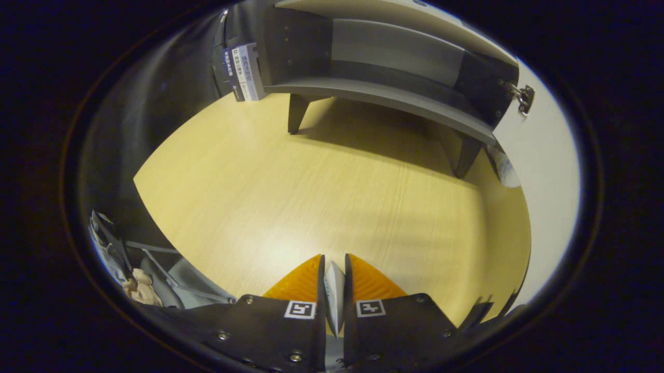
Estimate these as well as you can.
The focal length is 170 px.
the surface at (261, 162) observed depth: 10.8 inches
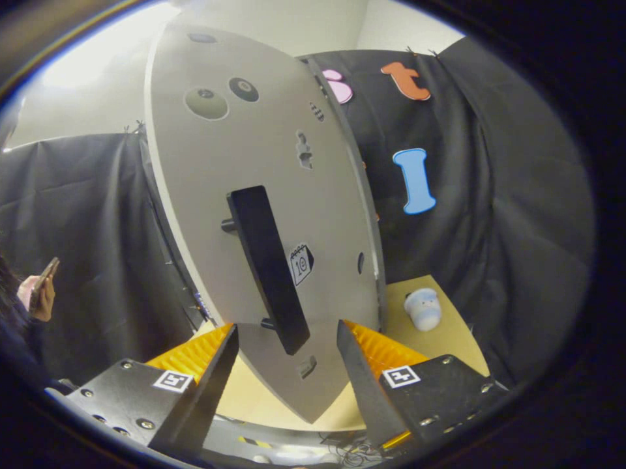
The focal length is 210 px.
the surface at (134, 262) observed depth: 27.9 inches
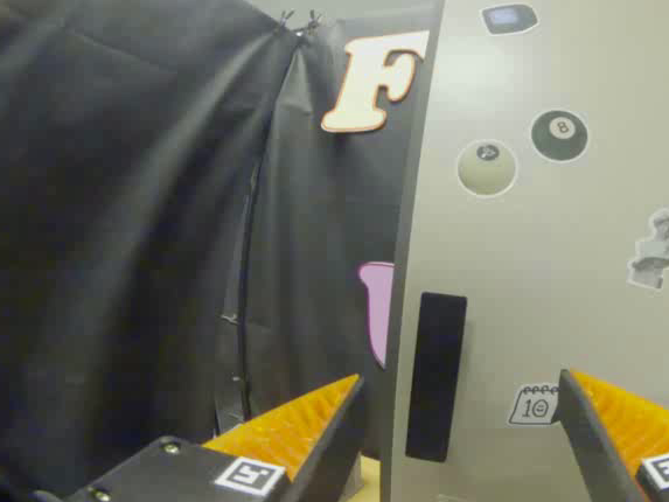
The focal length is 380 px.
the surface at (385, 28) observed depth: 31.0 inches
